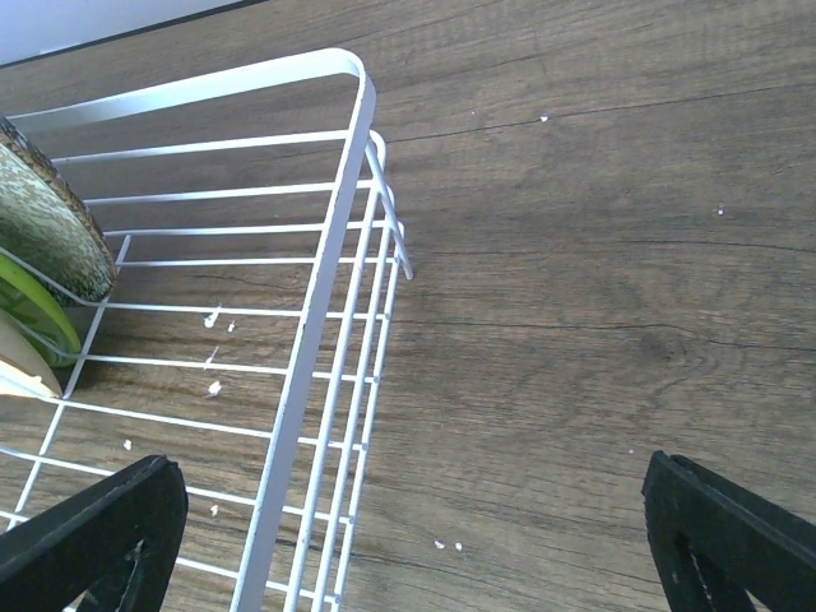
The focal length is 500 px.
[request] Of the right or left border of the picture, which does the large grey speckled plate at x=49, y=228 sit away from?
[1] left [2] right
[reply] [2]
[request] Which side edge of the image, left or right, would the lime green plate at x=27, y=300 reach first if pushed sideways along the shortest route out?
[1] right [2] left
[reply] [2]
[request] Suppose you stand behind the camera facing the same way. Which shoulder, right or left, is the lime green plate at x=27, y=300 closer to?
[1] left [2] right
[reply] [1]
